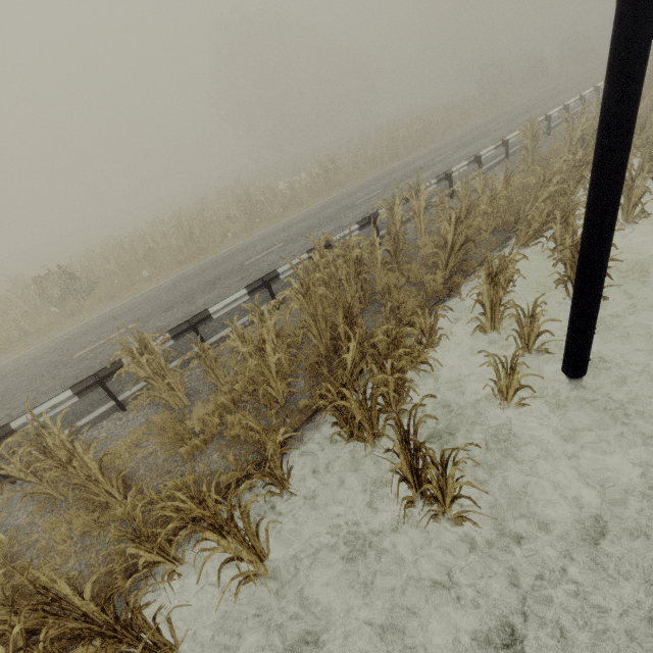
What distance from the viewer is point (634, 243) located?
7.74 metres

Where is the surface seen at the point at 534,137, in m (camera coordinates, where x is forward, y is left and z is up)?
(10.98, -6.98, 6.36)

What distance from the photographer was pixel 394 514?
162 inches

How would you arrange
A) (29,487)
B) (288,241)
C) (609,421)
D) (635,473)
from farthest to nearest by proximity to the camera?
(288,241)
(29,487)
(609,421)
(635,473)

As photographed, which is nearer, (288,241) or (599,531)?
(599,531)

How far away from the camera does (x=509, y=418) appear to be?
4.77 meters

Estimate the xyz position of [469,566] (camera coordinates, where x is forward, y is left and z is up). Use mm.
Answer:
(3477, -1526, -2559)

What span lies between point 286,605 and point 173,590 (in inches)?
50.1

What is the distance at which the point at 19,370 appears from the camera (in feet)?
31.8

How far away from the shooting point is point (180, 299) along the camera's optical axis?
10695mm

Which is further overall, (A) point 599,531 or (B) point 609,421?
(B) point 609,421

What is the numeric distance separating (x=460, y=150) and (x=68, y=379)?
1943 centimetres

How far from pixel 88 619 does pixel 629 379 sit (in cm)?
724

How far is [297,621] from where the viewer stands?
3.49m

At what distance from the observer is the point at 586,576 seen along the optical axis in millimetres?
3166

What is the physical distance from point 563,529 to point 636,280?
575cm

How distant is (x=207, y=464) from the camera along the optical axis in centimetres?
497

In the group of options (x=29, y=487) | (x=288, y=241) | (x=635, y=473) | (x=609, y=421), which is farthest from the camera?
(x=288, y=241)

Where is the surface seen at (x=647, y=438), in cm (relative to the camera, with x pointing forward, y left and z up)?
(405, -398, -139)

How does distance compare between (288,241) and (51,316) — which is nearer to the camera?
(288,241)
